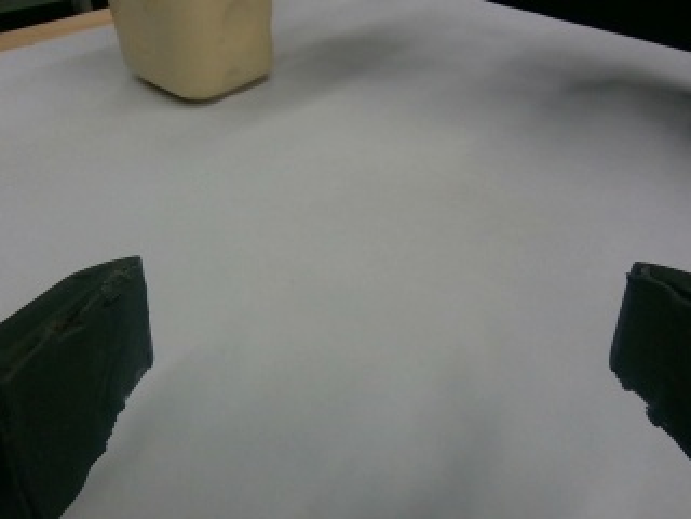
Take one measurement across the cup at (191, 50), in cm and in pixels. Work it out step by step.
Actual span ≈ 10.0 cm
Opposite edges: (122, 50), (273, 50)
Span in the image = 273 − 122 = 151 px
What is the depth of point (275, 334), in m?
0.184
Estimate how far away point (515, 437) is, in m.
0.160
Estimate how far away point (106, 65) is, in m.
0.344
